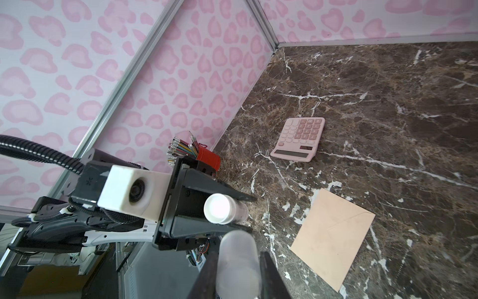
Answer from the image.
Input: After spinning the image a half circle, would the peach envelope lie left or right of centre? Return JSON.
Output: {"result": "left"}
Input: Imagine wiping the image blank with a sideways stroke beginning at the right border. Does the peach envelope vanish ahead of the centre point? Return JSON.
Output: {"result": "yes"}
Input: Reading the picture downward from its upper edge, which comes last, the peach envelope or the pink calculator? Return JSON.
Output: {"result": "the peach envelope"}
